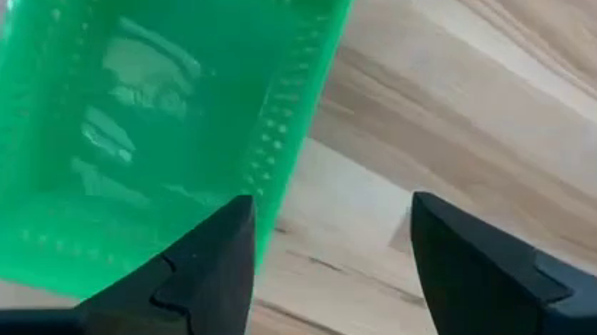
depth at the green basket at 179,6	23.3 cm
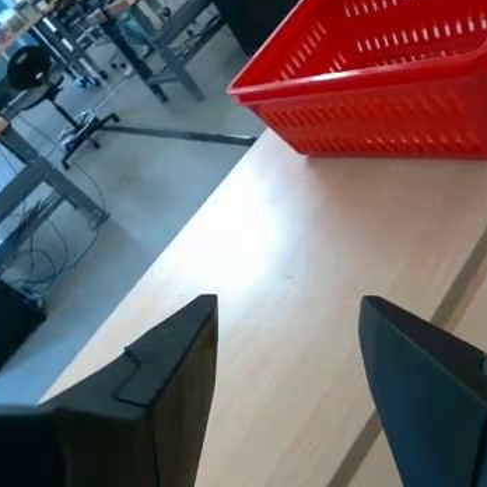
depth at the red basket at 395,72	19.4 cm
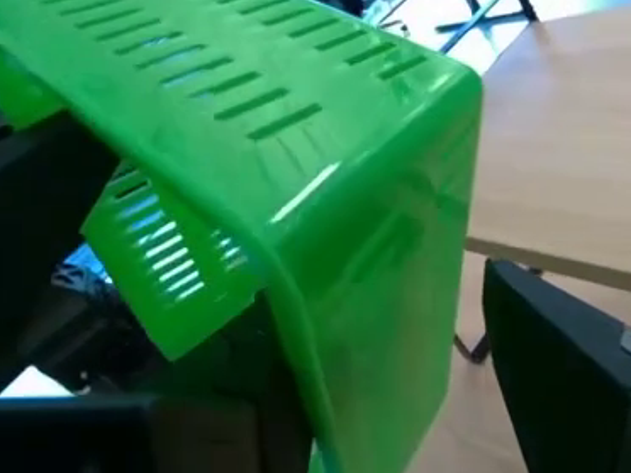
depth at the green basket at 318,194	7.3 cm
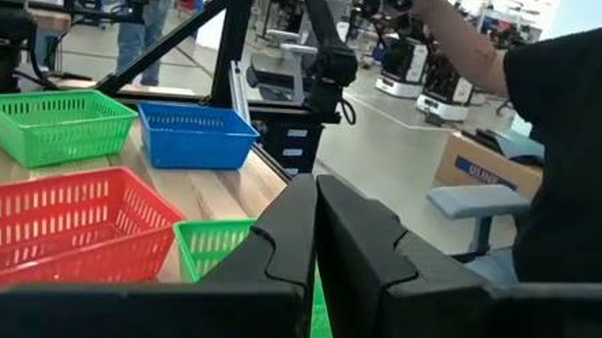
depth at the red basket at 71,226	40.8 cm
